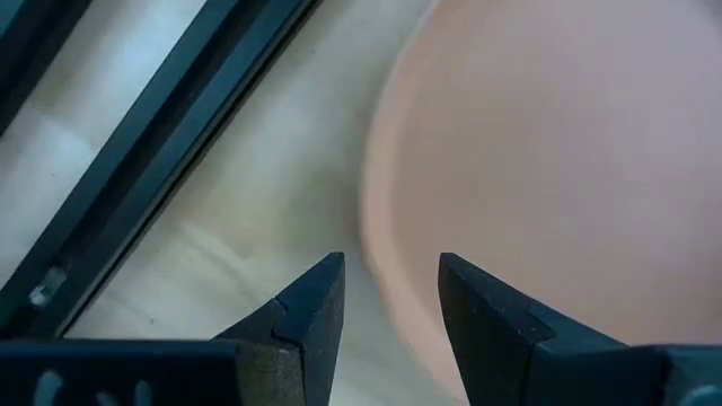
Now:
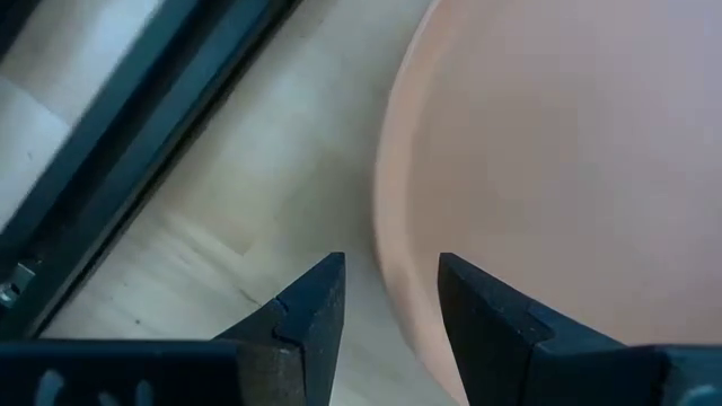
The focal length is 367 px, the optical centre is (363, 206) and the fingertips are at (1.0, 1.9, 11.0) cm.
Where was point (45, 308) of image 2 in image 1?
[73, 309]
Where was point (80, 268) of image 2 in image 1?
[104, 272]
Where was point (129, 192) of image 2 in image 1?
[150, 203]
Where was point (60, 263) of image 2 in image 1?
[87, 267]
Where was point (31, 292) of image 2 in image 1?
[61, 294]
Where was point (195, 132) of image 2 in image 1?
[205, 149]
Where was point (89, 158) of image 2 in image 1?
[115, 176]
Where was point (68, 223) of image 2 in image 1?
[94, 233]
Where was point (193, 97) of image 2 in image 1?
[206, 120]
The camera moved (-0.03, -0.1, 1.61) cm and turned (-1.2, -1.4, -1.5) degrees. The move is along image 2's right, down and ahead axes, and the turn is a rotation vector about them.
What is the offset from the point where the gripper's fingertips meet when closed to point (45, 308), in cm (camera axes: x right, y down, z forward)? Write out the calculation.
In image 1: (73, 309)
Lens distortion: small
Corrected for the turn = (73, 309) rotated by (1.2, 1.4, 1.5) degrees = (86, 292)
Disparity in x = 86 - 45 = 41 px
Pixels from centre = 86 - 363 = -277 px
Depth = (focal length * move right - pixels from centre * move ahead) / disparity = (367 * (-0.03) - (-277) * 1.61) / 41 = (-11.01 - (-445.97)) / 41 = 434.96 / 41 = 10.6 cm
Right of the camera = (x - centre x) * depth / focal length = (45 - 363) * 10.6 / 367 = -9.2 cm
Down from the camera = (y - centre y) * depth / focal length = (308 - 206) * 10.6 / 367 = 2.9 cm
From the fingertips = (right, down, depth) - fingertips = (-9.2, 2.9, 10.6) - (1.0, 1.9, 11.0) = (-10.2, 1.0, -0.4) cm
If I closed now, would that point be between the fingertips? no
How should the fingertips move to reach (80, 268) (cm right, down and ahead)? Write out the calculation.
In image 1: (104, 272)
Lens distortion: small
Corrected for the turn = (104, 272) rotated by (1.2, 1.4, 1.5) degrees = (117, 257)
Disparity in x = 117 - 80 = 37 px
Pixels from centre = 117 - 363 = -246 px
Depth = (focal length * move right - pixels from centre * move ahead) / disparity = (367 * (-0.03) - (-246) * 1.61) / 37 = (-11.01 - (-396.06)) / 37 = 385.05 / 37 = 10.4 cm
Right of the camera = (x - centre x) * depth / focal length = (80 - 363) * 10.4 / 367 = -8.0 cm
Down from the camera = (y - centre y) * depth / focal length = (268 - 206) * 10.4 / 367 = 1.8 cm
From the fingertips = (right, down, depth) - fingertips = (-8.0, 1.8, 10.4) - (1.0, 1.9, 11.0) = (-9.0, -0.1, -0.6) cm
If I closed now, would that point be between the fingertips? no
